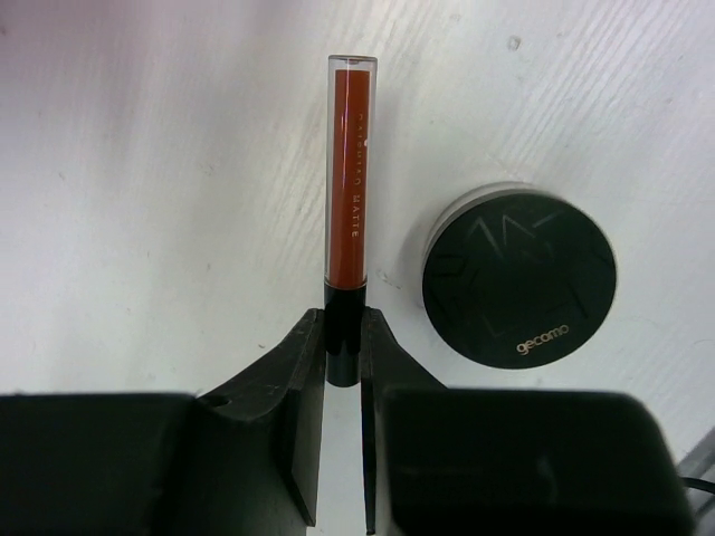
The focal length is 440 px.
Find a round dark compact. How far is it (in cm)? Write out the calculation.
Pixel: (520, 273)
Endpoints: (426, 249), (608, 310)
Apparent size = sqrt((608 - 426)^2 + (310 - 249)^2) = 192 px
True size: about 6.3 cm
Distance from the camera = focal length * true size / apparent size = 440 * 6.3 / 192 = 14.4 cm
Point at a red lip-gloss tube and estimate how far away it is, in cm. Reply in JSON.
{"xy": [351, 73], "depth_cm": 10.7}
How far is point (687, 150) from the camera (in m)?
0.146
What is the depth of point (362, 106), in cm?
11.0
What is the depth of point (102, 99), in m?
0.169
